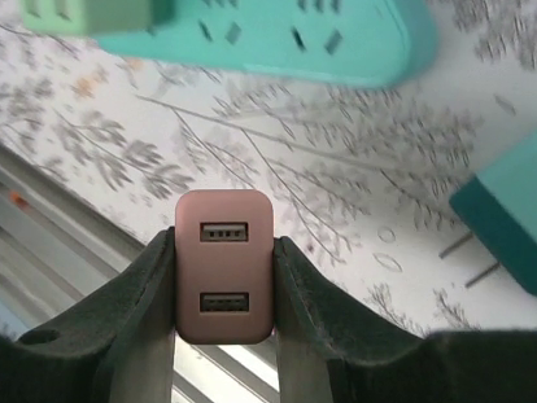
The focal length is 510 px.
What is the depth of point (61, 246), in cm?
31.9
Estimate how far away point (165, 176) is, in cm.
26.5
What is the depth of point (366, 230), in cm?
20.8
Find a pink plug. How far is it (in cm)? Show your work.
Pixel: (223, 314)
Edges: (225, 189), (225, 344)
Span in the image = 344 - 189 = 155 px
Physical span ≈ 3.9 cm
Distance from the camera = focal length × physical span / span in the image = 510 × 3.9 / 155 = 12.8 cm
